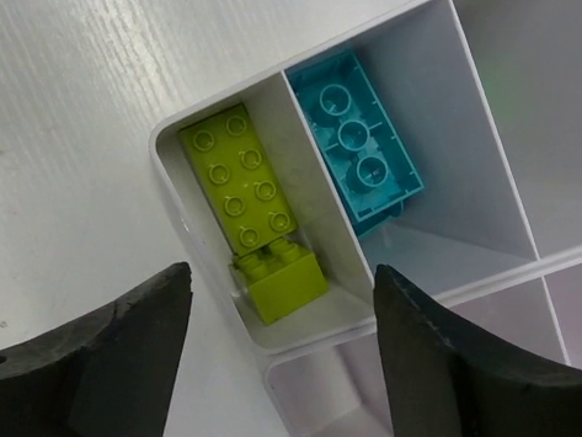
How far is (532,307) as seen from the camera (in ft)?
0.570

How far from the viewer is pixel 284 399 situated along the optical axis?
0.265 meters

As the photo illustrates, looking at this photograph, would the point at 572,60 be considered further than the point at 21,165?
No

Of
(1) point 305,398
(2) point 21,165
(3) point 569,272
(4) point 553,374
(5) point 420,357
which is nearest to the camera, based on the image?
(4) point 553,374

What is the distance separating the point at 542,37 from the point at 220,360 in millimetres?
207

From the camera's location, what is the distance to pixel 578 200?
0.602 ft

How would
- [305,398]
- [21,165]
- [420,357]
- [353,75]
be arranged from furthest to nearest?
[305,398], [21,165], [353,75], [420,357]

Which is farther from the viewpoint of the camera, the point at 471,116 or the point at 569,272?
the point at 569,272

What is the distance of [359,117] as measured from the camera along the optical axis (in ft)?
0.657

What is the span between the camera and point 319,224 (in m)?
0.196

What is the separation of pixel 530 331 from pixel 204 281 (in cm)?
15.0

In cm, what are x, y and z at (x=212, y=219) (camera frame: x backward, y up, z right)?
(-23.5, -0.1, -3.8)

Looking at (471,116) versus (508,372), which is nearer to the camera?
(508,372)

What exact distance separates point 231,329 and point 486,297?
12.7 centimetres

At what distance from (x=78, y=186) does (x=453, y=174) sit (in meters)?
0.166

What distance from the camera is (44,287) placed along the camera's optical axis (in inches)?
8.92

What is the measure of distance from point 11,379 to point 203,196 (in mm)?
172

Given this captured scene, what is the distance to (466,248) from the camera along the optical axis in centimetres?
19.2

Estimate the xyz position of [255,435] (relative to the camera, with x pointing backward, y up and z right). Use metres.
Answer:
(-0.265, -0.119, -0.020)

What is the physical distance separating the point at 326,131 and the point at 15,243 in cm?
15.0

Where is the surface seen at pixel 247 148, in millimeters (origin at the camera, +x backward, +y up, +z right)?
(-219, 32, -19)

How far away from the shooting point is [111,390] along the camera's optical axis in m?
0.091

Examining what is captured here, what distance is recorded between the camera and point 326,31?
0.248m
